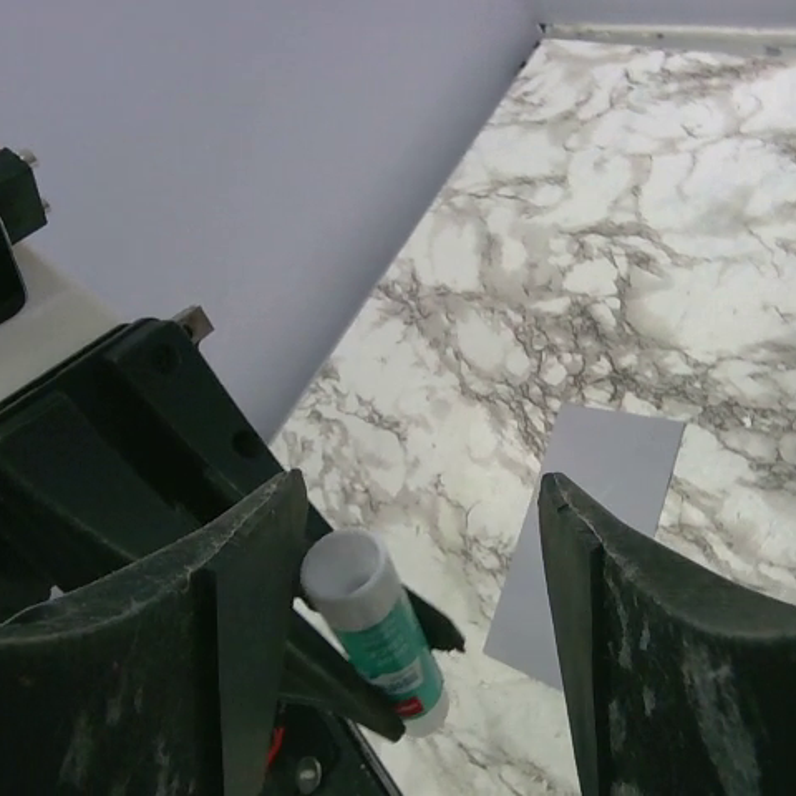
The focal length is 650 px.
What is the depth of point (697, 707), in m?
0.055
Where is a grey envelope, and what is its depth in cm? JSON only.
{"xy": [619, 455], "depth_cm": 52.4}
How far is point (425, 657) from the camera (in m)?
0.164
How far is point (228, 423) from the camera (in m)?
0.184
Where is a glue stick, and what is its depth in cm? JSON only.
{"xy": [350, 581], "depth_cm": 14.2}
